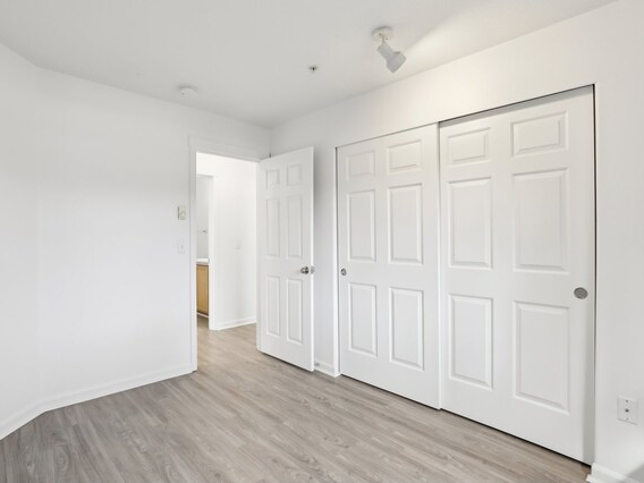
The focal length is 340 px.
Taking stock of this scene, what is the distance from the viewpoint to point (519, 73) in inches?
81.6

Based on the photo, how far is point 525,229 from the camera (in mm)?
2089

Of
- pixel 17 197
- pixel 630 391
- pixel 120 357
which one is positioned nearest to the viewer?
pixel 630 391

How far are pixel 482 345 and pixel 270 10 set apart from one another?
236 cm

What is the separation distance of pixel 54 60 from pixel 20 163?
0.73m

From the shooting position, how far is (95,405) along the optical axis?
2.44 meters

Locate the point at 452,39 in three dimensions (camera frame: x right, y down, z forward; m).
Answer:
(0.78, -1.21, 2.08)

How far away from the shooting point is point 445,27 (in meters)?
1.97

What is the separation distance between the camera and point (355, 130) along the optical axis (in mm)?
2902

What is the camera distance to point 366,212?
2.86 m

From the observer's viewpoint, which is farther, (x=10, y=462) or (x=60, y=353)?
(x=60, y=353)

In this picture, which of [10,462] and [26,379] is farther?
[26,379]

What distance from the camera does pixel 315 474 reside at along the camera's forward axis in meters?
1.77

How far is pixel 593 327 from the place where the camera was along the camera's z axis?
1.87 metres

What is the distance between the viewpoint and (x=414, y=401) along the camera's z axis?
2.58 m

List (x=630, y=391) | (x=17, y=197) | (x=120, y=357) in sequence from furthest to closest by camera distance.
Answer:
(x=120, y=357)
(x=17, y=197)
(x=630, y=391)

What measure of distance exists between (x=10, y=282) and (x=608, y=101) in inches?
141

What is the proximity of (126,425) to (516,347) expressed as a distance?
2528 mm

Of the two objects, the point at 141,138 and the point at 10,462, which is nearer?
the point at 10,462

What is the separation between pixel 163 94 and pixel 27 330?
202 centimetres

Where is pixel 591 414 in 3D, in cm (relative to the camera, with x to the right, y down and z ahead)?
(142, 92, 187)

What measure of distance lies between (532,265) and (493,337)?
51cm

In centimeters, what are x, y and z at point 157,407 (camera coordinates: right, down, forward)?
(-120, 121, 243)
